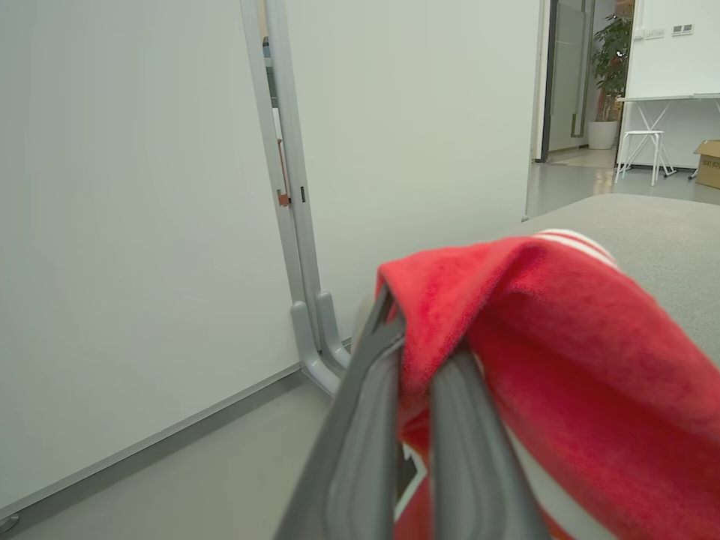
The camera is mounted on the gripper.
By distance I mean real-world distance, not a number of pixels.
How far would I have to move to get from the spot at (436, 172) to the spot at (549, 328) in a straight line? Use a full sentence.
A straight line from the spot at (436, 172) to the spot at (549, 328) would be 1026 mm long.
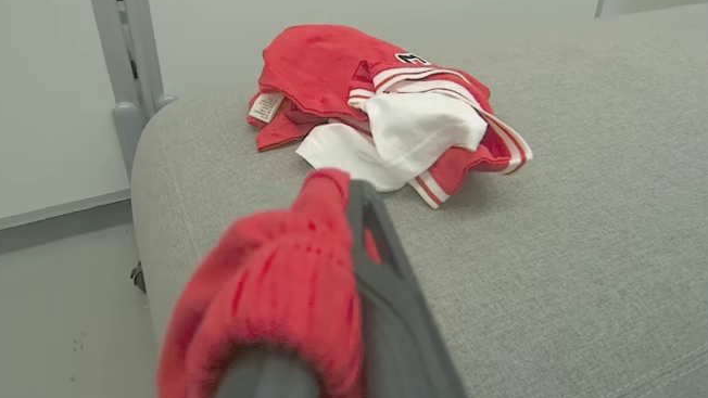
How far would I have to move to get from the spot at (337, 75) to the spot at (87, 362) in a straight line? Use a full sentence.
A straight line from the spot at (337, 75) to the spot at (87, 362) would be 527 mm long.
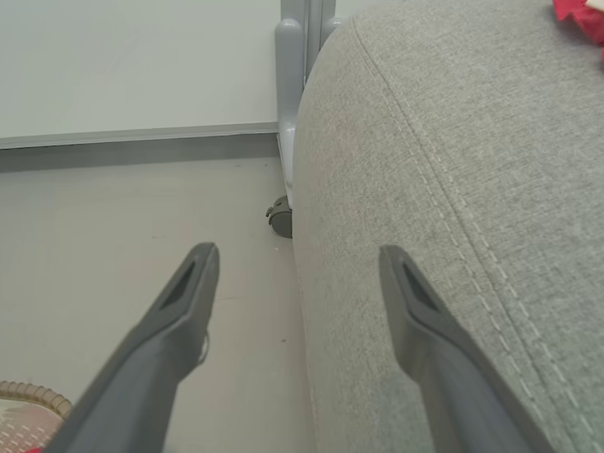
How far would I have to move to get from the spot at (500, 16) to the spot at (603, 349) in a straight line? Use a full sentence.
A straight line from the spot at (500, 16) to the spot at (603, 349) would be 198 mm long.
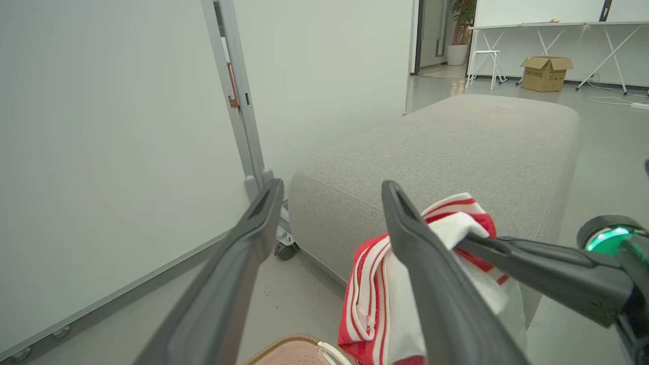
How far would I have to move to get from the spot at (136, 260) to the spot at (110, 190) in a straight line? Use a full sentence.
A straight line from the spot at (136, 260) to the spot at (110, 190) would be 213 mm long.
